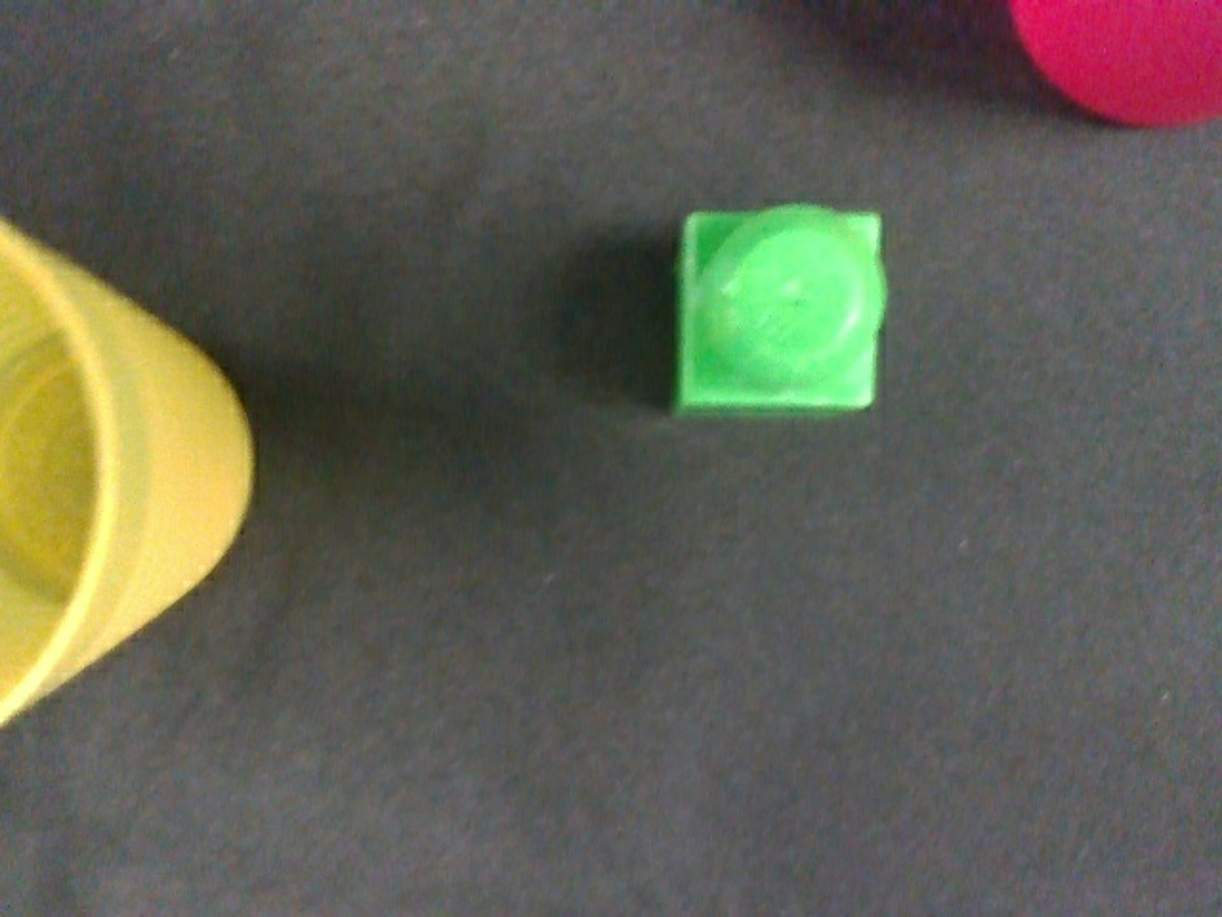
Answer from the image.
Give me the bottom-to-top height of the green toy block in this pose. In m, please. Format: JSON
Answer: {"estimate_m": 0.058}
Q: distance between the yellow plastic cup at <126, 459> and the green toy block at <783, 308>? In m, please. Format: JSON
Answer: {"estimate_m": 0.092}
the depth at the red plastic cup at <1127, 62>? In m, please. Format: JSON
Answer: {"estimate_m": 0.203}
